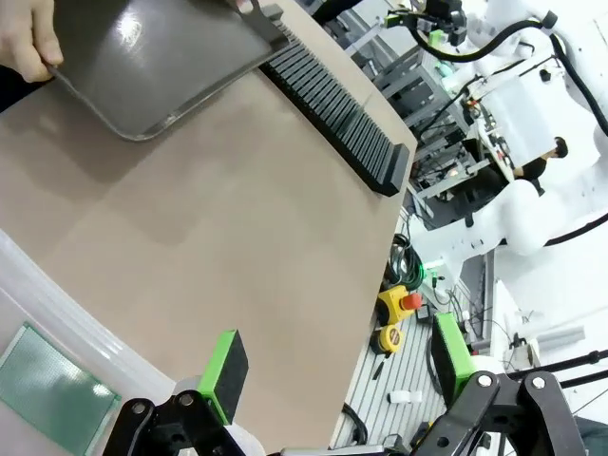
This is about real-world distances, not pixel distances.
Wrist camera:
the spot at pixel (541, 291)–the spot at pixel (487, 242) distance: 2864 millimetres
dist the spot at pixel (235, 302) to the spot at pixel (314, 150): 339 millimetres
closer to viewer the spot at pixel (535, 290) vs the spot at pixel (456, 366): the spot at pixel (456, 366)
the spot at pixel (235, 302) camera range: 411 millimetres
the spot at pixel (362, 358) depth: 716 millimetres
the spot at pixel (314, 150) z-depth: 628 millimetres
